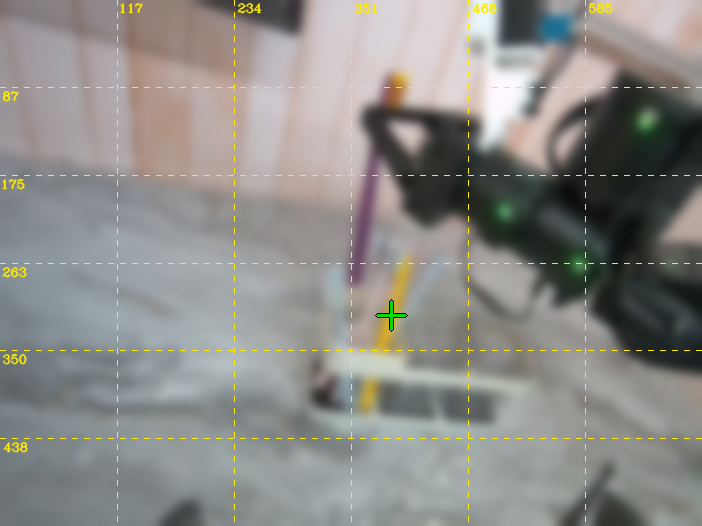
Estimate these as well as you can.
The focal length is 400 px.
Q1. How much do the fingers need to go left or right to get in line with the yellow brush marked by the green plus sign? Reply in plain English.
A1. Best guess: 6 mm to the left.

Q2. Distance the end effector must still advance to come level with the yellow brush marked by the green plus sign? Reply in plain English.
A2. 236 mm.

